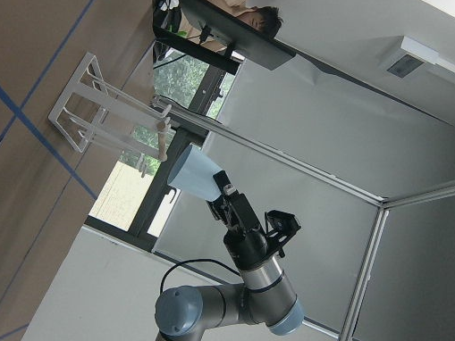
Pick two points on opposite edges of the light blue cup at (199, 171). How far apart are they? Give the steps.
Actual size ≈ 7.1 cm
Opposite edges: (191, 193), (206, 156)
Size in the image = √((206 - 191)² + (193 - 156)²) = 40 px
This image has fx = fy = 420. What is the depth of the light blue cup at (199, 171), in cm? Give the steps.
Distance = focal length × actual size / size in the image = 420 × 7.1 / 40 = 74.5 cm
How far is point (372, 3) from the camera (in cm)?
235.7
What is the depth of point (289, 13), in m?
2.737
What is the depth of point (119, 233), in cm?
259.9
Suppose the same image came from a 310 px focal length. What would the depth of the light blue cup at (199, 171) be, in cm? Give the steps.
Distance = focal length × actual size / size in the image = 310 × 7.1 / 40 = 55.0 cm
